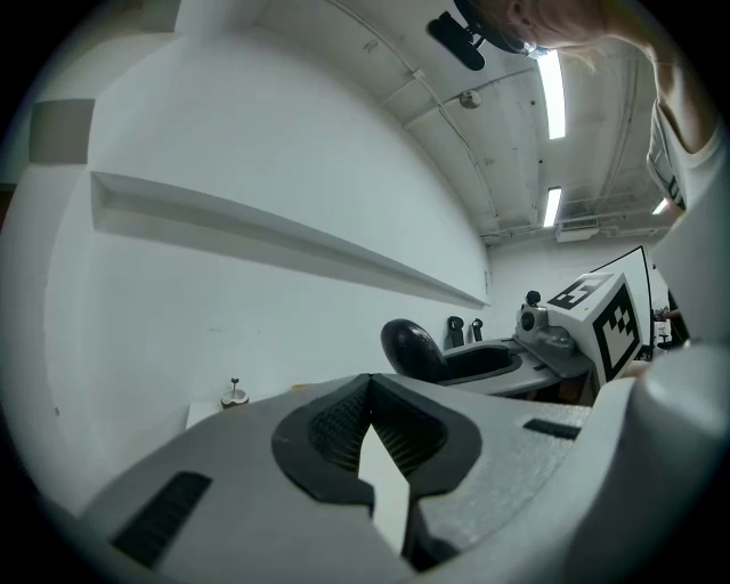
Input: Report the point-to-point distance between the eggplant located at (412, 349) and the point at (457, 173).
Output: 3.02 m
Input: How much further from the lens than the eggplant located at (412, 349) is the point at (459, 199)?
Output: 2.51 m
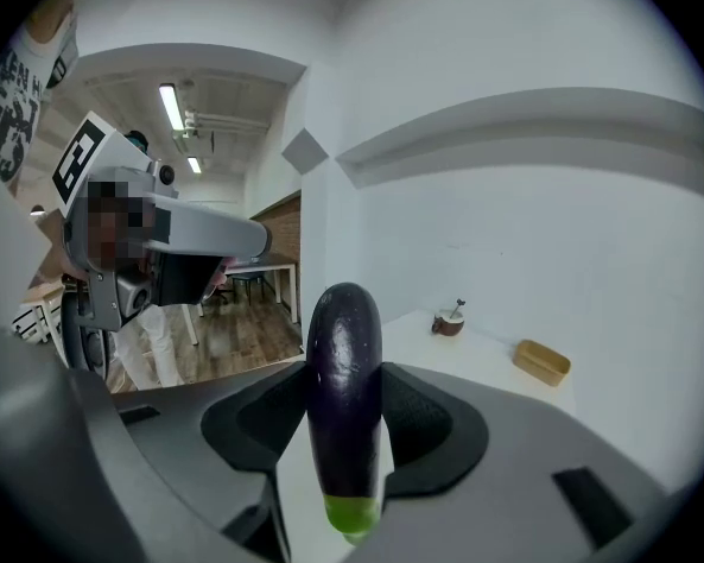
Input: Report the point-to-point distance between the eggplant located at (346, 381) and the point at (196, 308).
Output: 3.40 m
Input: How much further from the lens than the eggplant located at (346, 381) is the point at (426, 114)?
Output: 0.37 m
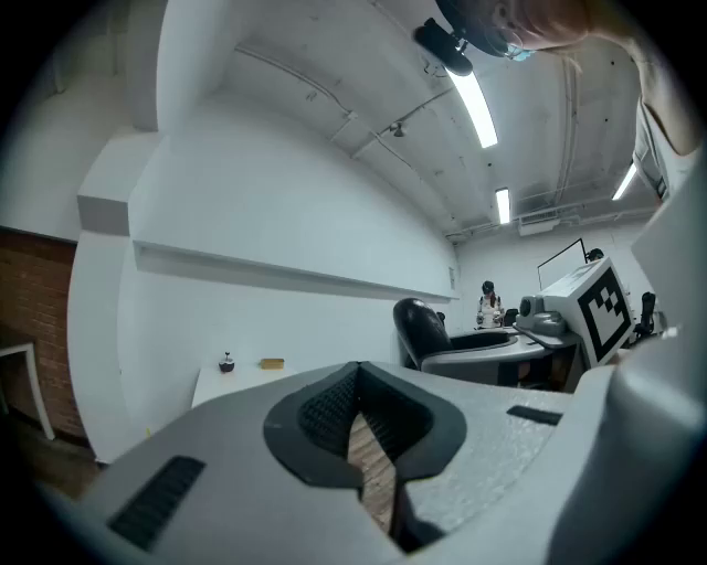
Input: Report the point-to-point distance between the point at (446, 137) and the yellow box located at (271, 363).
Output: 3.32 m
Input: How much further from the lens than the yellow box located at (271, 363) is the point at (446, 137)?
Output: 0.69 m
